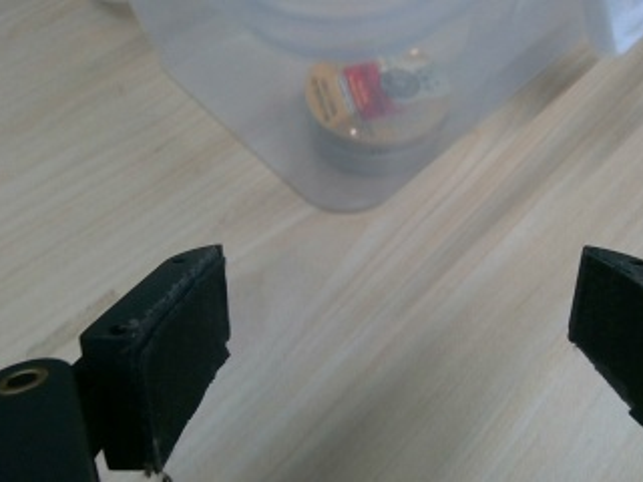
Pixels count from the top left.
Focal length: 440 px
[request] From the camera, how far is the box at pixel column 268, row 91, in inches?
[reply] ~10 in
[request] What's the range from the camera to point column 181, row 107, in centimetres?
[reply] ~25 cm
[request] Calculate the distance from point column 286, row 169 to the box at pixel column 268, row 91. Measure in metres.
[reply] ~0.06 m
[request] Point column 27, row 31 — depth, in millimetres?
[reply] ~285 mm
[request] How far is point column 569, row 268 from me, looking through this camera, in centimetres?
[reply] ~18 cm
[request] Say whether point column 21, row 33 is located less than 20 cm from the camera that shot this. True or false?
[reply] False
